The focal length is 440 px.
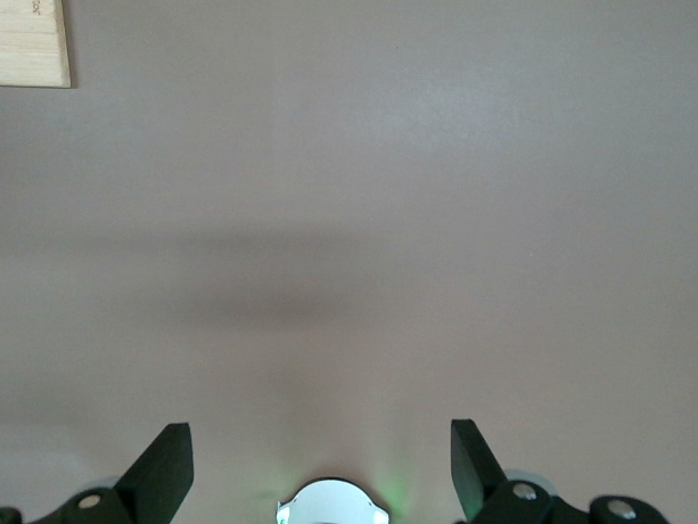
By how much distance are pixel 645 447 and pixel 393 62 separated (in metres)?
0.70

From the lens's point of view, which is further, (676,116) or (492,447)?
(492,447)

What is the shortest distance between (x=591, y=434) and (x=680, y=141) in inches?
17.77

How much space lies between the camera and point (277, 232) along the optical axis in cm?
63.5

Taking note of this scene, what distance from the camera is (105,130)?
61.1 cm

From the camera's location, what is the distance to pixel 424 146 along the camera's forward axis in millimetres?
599

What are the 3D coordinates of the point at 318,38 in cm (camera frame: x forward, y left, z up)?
(57.3, 4.0, 29.0)

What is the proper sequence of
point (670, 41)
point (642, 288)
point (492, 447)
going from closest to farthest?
point (670, 41), point (642, 288), point (492, 447)

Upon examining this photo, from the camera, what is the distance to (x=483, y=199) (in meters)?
0.61

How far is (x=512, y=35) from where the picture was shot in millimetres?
563

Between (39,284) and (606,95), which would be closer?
(606,95)

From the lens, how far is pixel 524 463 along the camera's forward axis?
0.71 meters

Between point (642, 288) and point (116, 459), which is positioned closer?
point (642, 288)

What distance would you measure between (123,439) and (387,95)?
68.6cm

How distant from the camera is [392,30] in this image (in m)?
0.57

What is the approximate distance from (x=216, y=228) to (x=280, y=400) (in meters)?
0.29

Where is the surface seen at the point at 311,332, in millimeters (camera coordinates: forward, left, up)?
(669, 57, -107)

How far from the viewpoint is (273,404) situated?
0.70 m

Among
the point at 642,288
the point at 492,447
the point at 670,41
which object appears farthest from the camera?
the point at 492,447

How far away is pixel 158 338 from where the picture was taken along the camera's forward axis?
0.68 metres

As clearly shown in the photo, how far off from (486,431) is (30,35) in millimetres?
859

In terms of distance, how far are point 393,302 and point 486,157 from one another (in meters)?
0.24

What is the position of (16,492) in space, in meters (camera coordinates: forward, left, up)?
(0.761, 0.581, -0.403)
